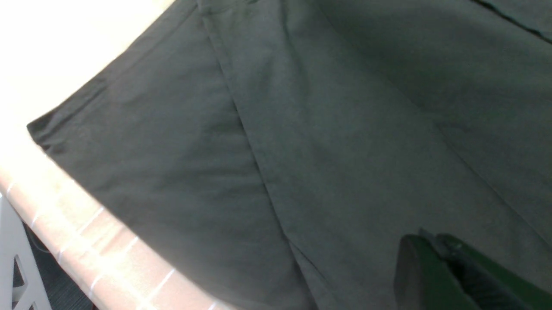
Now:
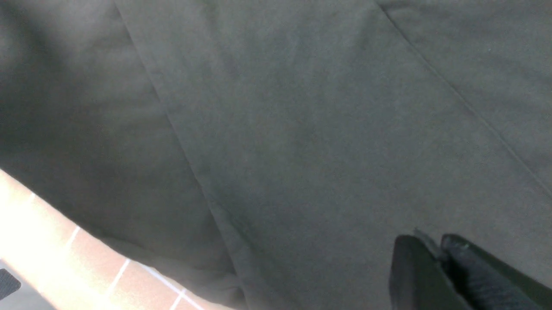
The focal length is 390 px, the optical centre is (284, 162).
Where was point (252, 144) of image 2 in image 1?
[332, 213]
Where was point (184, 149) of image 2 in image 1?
[276, 211]
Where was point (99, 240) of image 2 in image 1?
[190, 283]
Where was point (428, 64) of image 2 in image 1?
[471, 166]
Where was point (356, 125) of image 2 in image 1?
[417, 206]
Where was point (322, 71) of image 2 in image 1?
[390, 163]
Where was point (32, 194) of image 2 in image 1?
[135, 239]
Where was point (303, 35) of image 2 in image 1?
[375, 137]
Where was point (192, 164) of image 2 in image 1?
[281, 224]
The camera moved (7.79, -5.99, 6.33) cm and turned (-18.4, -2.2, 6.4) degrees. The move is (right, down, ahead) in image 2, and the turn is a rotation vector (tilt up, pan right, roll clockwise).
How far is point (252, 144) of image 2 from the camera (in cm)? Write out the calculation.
Match in image 1: (332, 213)
Lens distortion: small
With the camera's turn undone = (332, 213) rotated by (18.4, 2.2, -6.4) degrees = (346, 80)
Disparity in x = 346 - 252 = 94 px
Pixels from centre = 346 - 284 = 62 px
Depth = (focal length * move right - pixels from centre * move ahead) / disparity = (390 * 7.79 - 62 * 6.33) / 94 = (3038.1 - 392.46) / 94 = 2645.64 / 94 = 28.1 cm
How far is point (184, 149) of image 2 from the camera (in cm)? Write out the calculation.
Match in image 1: (276, 211)
Lens distortion: small
With the camera's turn undone = (276, 211) rotated by (18.4, 2.2, -6.4) degrees = (290, 84)
Disparity in x = 290 - 184 = 106 px
Pixels from centre = 290 - 284 = 6 px
Depth = (focal length * move right - pixels from centre * move ahead) / disparity = (390 * 7.79 - 6 * 6.33) / 106 = (3038.1 - 37.98) / 106 = 3000.12 / 106 = 28.3 cm
